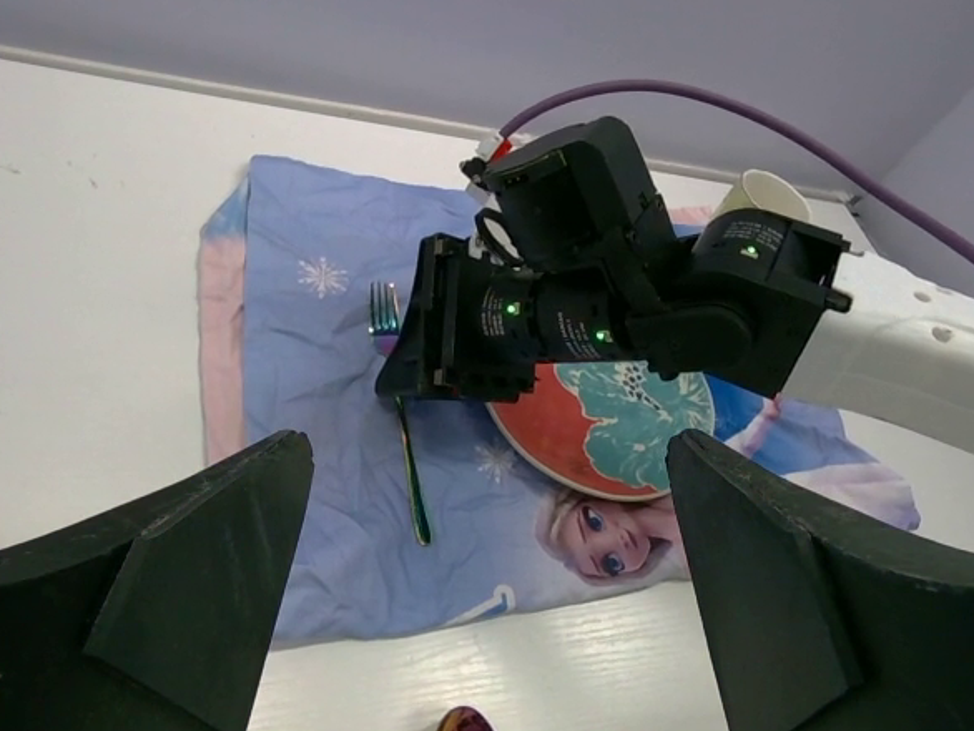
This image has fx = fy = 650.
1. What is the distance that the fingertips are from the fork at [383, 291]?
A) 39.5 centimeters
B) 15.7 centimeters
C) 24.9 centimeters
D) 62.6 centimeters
A
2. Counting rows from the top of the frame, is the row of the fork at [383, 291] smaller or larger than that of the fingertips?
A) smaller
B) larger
A
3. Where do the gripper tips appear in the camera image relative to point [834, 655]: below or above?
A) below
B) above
B
